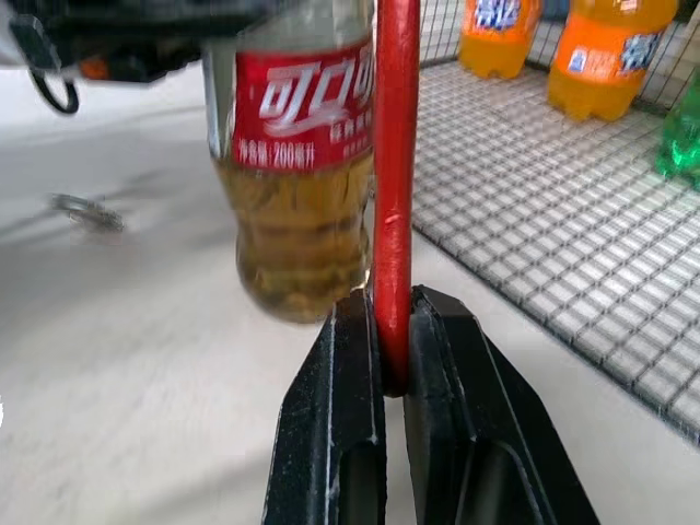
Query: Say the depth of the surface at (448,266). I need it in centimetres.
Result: 20.4 cm.
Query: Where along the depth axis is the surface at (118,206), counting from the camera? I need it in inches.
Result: 9.2 in.
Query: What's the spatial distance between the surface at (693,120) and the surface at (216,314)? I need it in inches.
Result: 11.1 in.
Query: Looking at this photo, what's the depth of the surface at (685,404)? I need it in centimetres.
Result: 15.5 cm.
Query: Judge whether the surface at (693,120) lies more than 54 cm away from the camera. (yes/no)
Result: No.
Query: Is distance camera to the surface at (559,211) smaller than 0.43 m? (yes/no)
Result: Yes.
